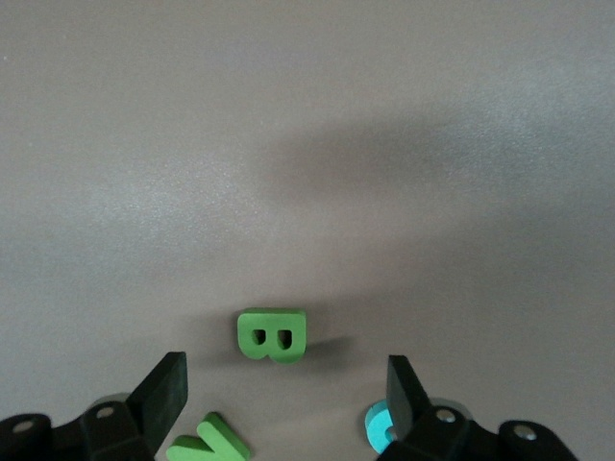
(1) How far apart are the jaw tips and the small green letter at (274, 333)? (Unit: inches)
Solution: Roughly 0.7 in
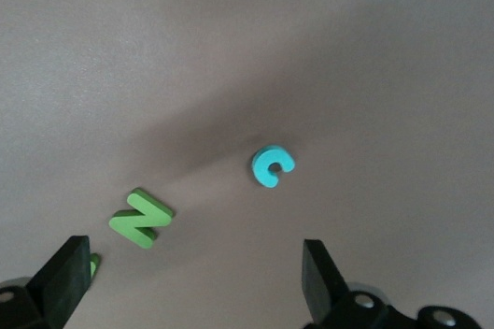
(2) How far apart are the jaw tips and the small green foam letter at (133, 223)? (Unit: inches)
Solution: Roughly 3.2 in
